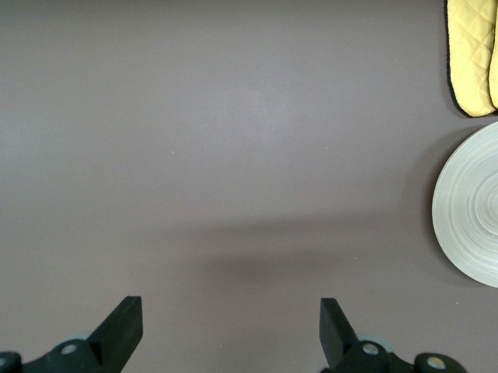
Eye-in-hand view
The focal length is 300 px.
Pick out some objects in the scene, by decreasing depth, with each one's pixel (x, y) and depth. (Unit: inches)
- white round coiled trivet: [464, 208], 20.5 in
- yellow quilted oven mitt: [471, 23], 19.7 in

